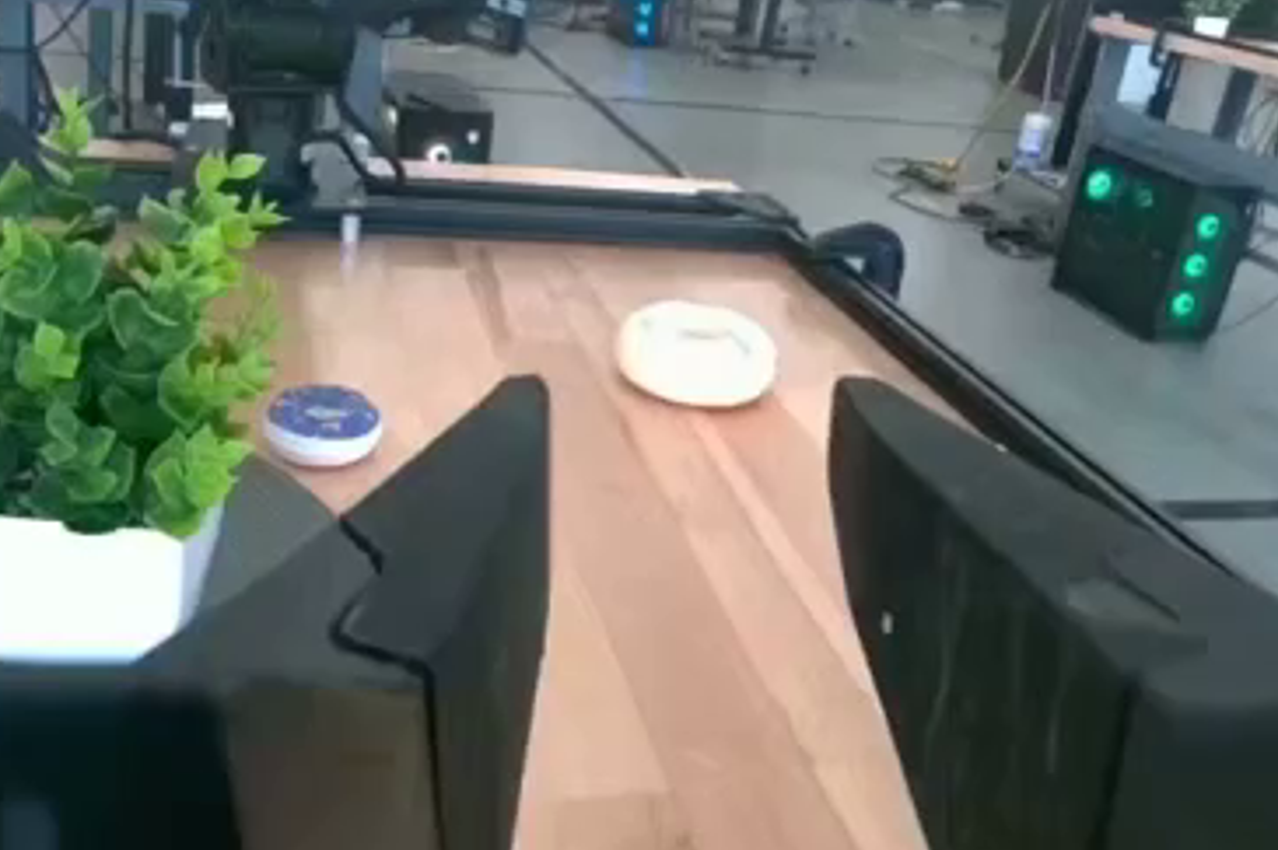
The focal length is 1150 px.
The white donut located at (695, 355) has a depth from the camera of 57.1 cm.
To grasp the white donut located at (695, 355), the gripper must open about 8.3 cm.
